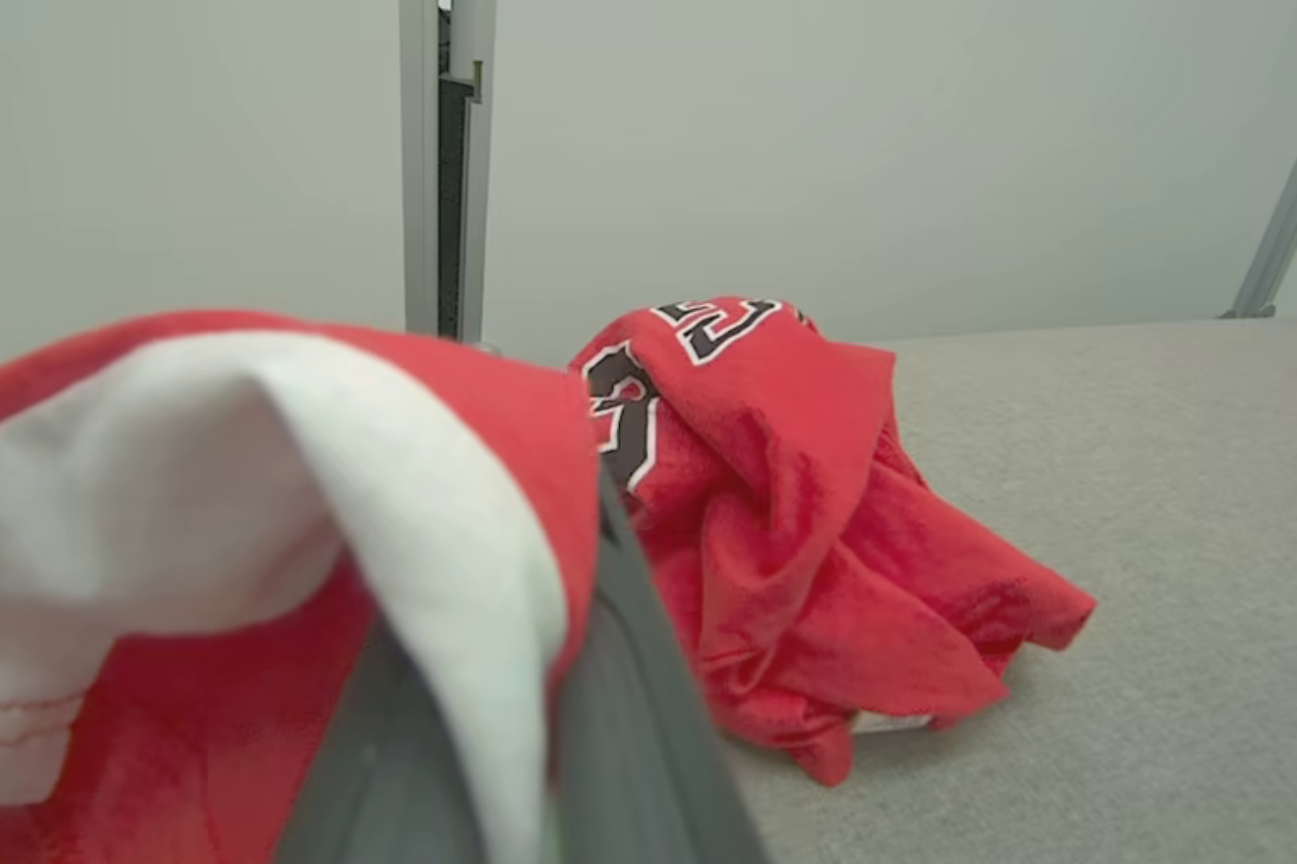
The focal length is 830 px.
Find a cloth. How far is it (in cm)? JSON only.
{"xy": [856, 607], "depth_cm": 24.0}
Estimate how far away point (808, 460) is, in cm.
23.4
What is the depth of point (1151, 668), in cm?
29.3
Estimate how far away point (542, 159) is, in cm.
73.5
